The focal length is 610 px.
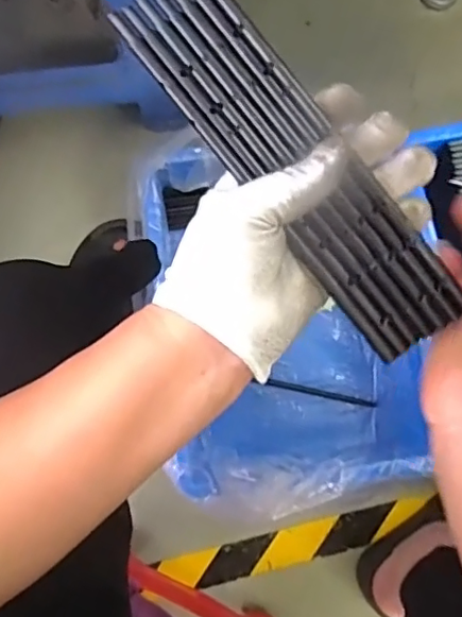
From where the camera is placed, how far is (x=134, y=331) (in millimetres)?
288

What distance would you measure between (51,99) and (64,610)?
61.9cm

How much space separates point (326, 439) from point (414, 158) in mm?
564

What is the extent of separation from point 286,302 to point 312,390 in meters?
0.53

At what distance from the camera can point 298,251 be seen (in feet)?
1.03

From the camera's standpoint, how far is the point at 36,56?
94.5cm

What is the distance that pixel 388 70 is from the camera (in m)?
0.91

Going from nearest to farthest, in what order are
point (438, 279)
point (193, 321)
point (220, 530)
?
1. point (193, 321)
2. point (438, 279)
3. point (220, 530)

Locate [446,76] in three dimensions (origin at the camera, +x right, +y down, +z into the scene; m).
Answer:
(0.318, -0.352, 0.925)

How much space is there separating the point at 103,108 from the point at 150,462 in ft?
2.09

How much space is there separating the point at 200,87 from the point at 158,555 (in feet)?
2.09

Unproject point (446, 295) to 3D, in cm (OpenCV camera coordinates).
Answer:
(10.7, -0.8, 32.0)

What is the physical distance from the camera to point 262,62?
11.65 inches

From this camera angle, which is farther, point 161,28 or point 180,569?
point 180,569

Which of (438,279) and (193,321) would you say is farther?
(438,279)

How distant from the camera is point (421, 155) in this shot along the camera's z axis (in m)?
0.30

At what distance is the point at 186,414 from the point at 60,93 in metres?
0.62

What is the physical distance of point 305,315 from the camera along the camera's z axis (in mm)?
308

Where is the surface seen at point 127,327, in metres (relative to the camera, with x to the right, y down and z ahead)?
(-0.051, 0.008, 0.292)

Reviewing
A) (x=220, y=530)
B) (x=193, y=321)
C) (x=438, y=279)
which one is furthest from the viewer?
(x=220, y=530)

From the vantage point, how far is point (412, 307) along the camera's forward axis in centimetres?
32.4

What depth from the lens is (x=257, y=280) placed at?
0.918ft
